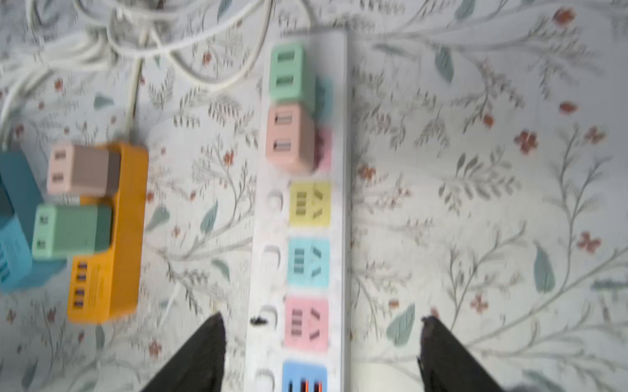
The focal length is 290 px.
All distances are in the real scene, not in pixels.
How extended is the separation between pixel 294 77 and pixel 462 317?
0.209 metres

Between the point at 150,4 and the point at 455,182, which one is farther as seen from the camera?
the point at 150,4

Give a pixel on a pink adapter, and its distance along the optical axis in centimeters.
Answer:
(289, 135), 19.1 centimeters

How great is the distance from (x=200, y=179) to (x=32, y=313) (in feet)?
0.781

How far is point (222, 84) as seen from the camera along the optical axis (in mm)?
295

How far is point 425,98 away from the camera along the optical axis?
0.243 meters

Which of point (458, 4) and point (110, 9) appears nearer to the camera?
point (458, 4)

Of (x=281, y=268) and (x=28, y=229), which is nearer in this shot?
(x=281, y=268)

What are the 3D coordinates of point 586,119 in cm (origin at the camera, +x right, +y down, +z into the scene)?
(21.0, -5.5, 20.9)

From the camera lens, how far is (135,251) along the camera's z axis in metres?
0.298

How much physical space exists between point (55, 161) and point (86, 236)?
0.212ft

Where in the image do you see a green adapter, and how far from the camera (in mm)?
[287, 72], 196 mm

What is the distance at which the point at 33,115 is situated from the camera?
1.214 ft

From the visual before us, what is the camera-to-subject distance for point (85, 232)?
0.255 meters

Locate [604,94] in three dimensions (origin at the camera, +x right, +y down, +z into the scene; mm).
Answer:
(225, -73, 207)

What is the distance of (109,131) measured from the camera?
0.334 m

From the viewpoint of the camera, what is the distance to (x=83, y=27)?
36.4 cm

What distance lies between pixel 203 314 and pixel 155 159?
159 mm

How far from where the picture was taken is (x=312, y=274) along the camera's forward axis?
0.225 m
